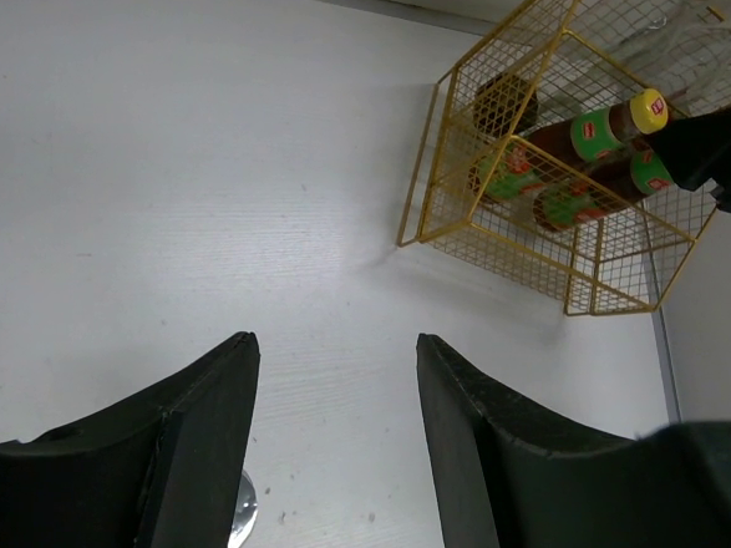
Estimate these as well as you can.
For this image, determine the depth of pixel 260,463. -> Depth: 42.1 centimeters.
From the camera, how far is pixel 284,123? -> Its depth is about 48.6 centimeters.
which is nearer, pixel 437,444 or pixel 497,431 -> Pretty sure it's pixel 497,431.
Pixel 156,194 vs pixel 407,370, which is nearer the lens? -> Pretty sure it's pixel 156,194.
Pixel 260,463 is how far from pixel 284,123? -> Estimated: 32.2 centimeters.
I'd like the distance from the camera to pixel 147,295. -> Pixel 147,295 sits about 40.3 centimeters away.
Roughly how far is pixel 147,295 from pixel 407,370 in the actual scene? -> I get 25.9 centimeters.
